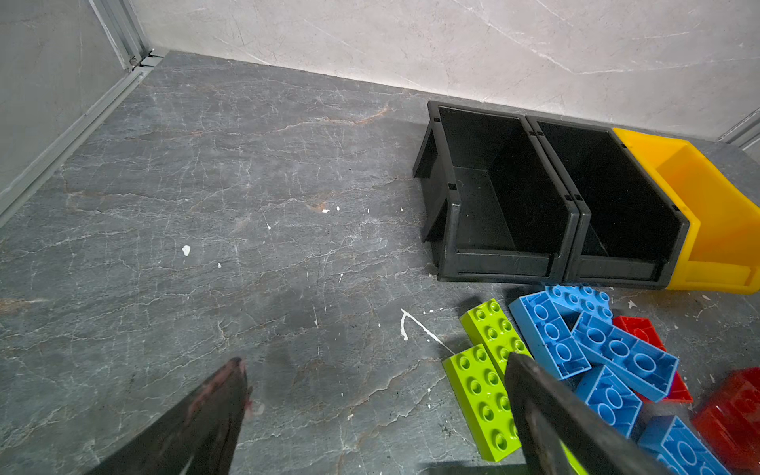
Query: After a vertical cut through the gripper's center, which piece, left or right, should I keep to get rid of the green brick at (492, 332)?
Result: Left.
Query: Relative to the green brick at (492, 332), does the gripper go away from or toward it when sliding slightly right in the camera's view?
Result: Toward.
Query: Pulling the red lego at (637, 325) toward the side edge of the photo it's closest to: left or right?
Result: Right.
